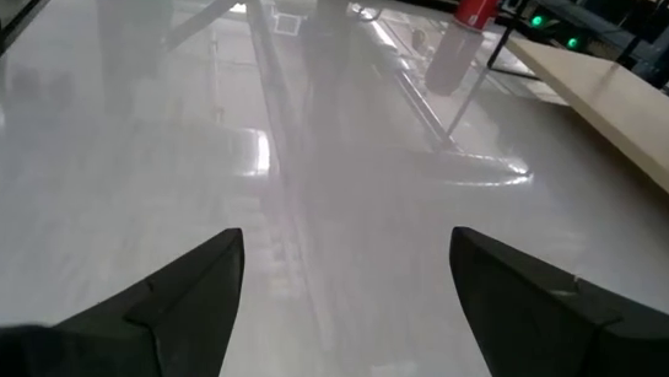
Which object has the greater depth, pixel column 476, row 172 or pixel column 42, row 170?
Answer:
pixel column 476, row 172
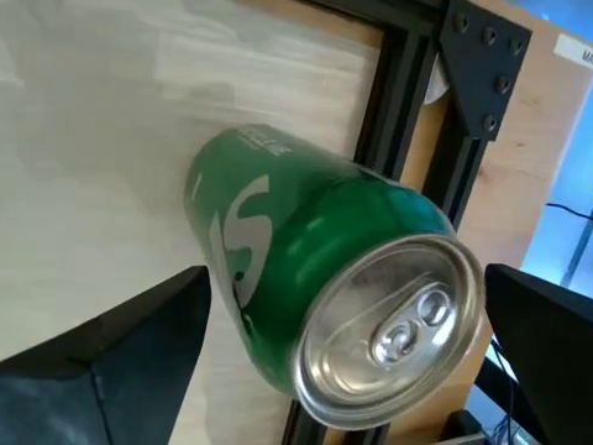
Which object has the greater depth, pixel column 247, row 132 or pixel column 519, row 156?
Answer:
pixel column 519, row 156
